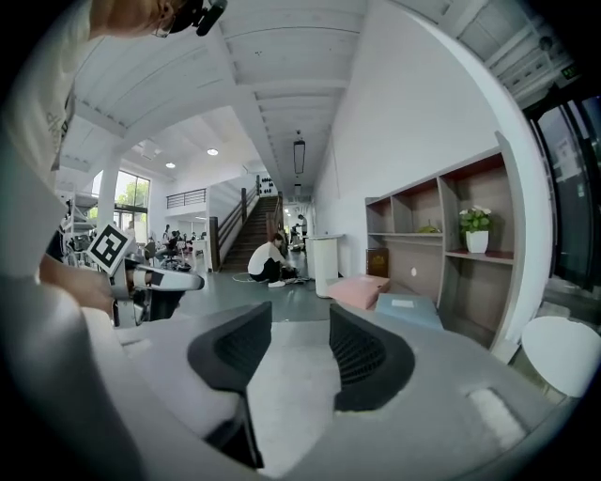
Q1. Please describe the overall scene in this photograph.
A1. The photograph shows a fisheye view of a spacious indoor area with white walls and a high white ceiling, with a two-fingered gripper in the foreground. A person in a white top is crouching on the floor near a staircase, and part of another person is visible at the upper left. On the right, a shelving unit holds a potted plant with pale flowers.

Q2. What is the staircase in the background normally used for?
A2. Moving between floors

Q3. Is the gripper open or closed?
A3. The gripper is open, with a clear gap between its two black fingers.

Q4. Is the distance from the camera to the spot at (360, 290) smaller than the distance from the camera to the surface at (214, 241)? True or false?
A4. True

Q5. So which is further, the surface at (300, 199) or the surface at (235, 263)?
A5. The surface at (300, 199)

Q6. distance from camera to the surface at (218, 239)? Round it.
A6. 3.1 m

